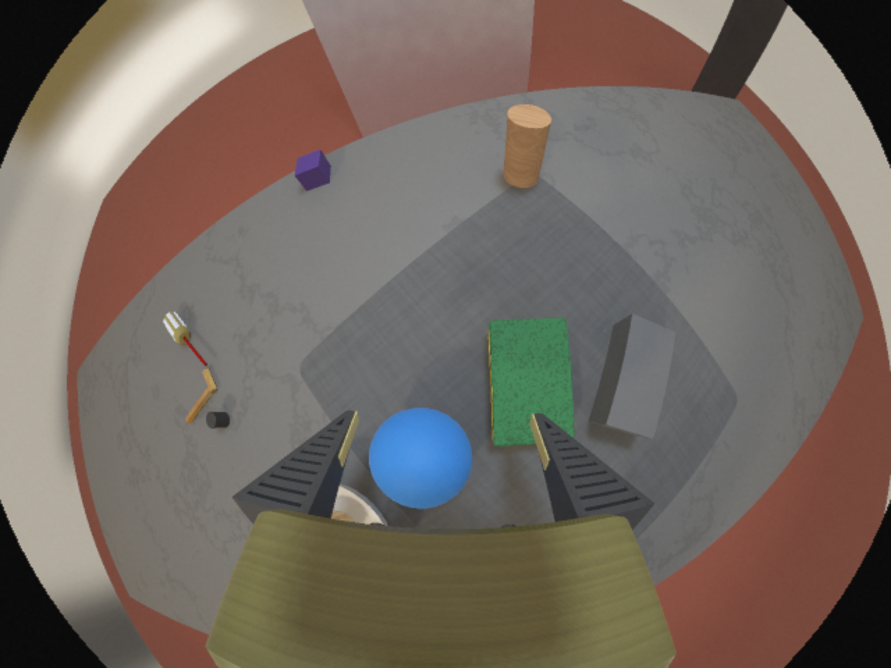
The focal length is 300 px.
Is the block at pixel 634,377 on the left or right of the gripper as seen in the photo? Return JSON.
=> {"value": "right"}
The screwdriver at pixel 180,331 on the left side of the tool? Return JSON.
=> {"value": true}
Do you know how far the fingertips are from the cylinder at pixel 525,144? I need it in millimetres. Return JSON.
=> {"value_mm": 212}
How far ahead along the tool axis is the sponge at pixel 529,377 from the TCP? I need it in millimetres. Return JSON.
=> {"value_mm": 53}
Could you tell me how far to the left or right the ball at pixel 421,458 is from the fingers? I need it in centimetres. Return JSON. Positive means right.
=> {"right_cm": -1.3}
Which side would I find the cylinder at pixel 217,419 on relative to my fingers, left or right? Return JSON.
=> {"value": "left"}
